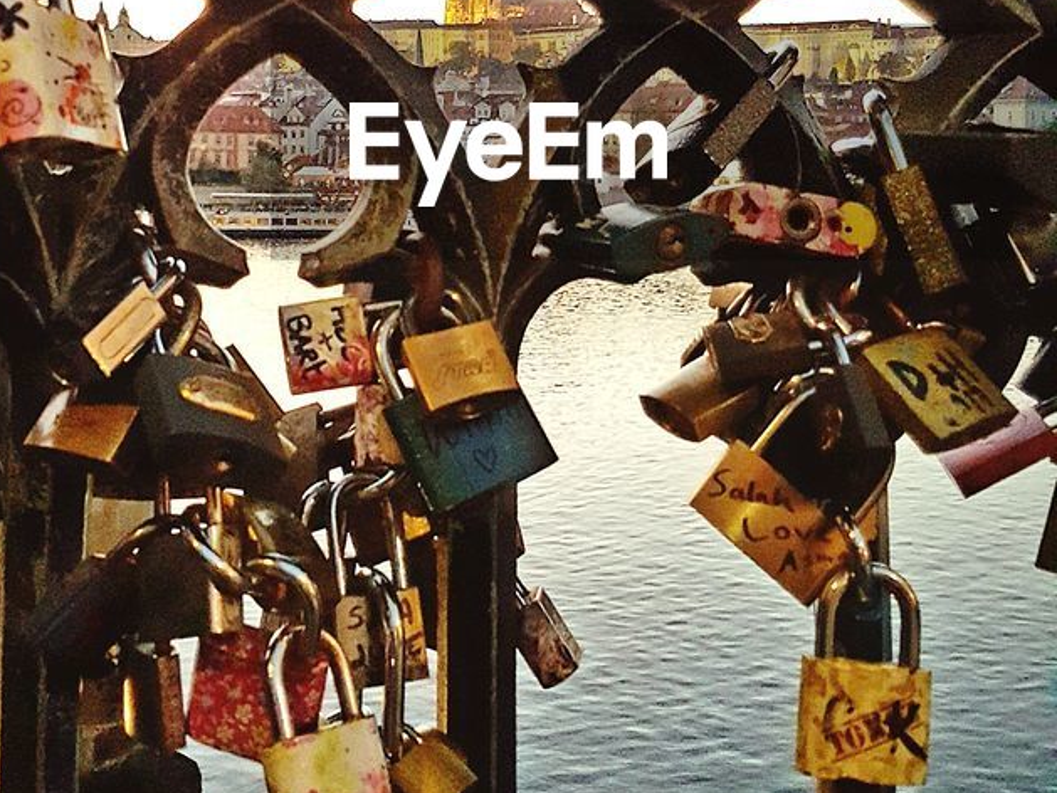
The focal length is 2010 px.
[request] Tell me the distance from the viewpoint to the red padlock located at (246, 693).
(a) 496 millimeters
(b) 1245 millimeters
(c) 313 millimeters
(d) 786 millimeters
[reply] (a)
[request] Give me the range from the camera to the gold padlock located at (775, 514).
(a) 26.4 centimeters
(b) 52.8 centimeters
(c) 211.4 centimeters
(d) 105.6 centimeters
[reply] (b)
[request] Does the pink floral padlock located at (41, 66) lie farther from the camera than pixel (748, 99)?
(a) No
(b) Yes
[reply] (a)
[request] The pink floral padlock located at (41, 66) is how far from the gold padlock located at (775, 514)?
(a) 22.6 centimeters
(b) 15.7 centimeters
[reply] (a)
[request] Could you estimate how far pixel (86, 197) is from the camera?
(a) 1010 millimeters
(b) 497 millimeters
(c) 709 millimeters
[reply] (b)
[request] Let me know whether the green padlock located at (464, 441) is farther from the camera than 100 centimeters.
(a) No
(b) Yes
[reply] (a)
